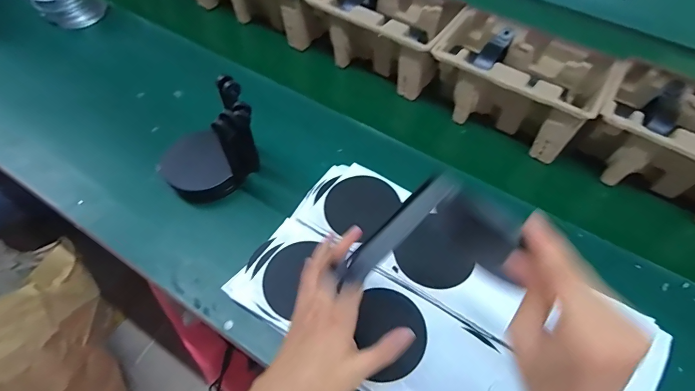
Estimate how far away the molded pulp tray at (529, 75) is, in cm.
57.0
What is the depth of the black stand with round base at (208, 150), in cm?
48.7
